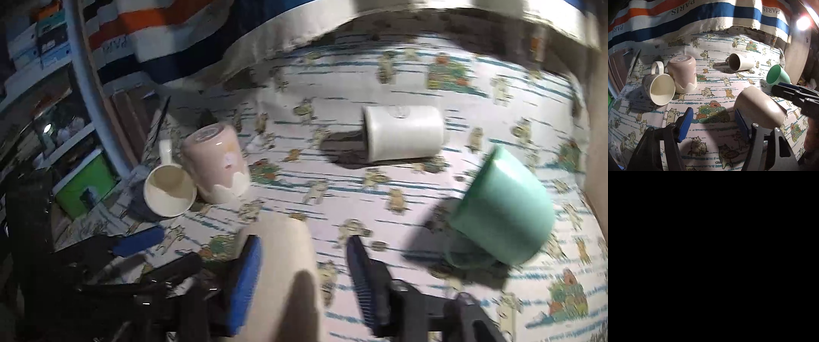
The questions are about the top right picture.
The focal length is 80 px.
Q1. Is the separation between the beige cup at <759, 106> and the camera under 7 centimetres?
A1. no

